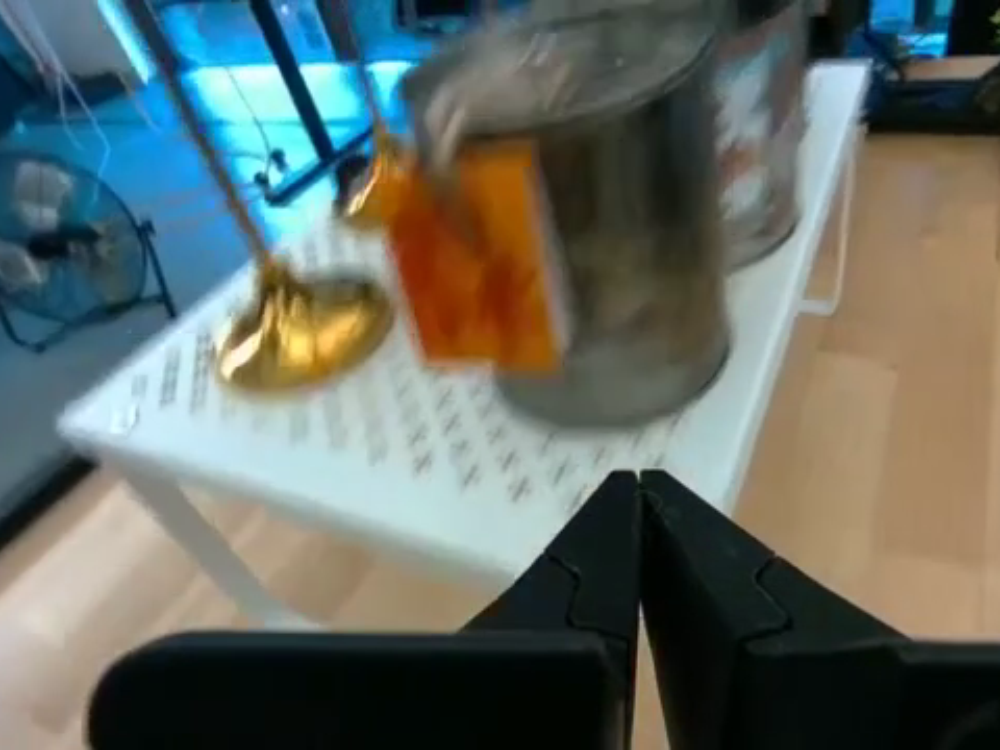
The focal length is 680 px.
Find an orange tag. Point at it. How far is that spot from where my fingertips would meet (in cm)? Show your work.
Where the fingertips would meet: at (633, 499), depth ≈ 11.0 cm
Orange tag: at (469, 253), depth ≈ 14.3 cm
Forward = object depth − fingertip depth = 14.3 − 11.0 = 3.3 cm
Right of the fingertips ≈ -3.1 cm
Down from the fingertips ≈ -4.6 cm
Total distance = √(forward² + right² + down²) = √(3.3² + (-3.1)² + (-4.6)²) = 6.5 cm
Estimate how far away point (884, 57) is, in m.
0.64
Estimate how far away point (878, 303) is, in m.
0.44
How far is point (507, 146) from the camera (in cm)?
13.2
